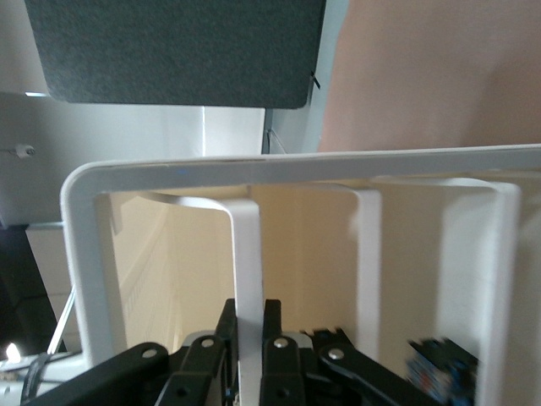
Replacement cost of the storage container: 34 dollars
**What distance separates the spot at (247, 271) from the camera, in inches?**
5.3

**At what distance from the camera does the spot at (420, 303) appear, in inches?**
8.8

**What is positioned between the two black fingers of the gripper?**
A thin white upright strip, which looks like the edge of a divider, is positioned between the gripper's fingers.

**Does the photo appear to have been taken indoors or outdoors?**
The photo appears to have been taken indoors.

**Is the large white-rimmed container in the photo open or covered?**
The large white-rimmed container is open.

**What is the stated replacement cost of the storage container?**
The stated replacement cost of the storage container is 34 dollars.

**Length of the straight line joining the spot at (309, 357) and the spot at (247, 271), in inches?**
1.6

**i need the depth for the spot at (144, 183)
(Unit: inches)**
5.3

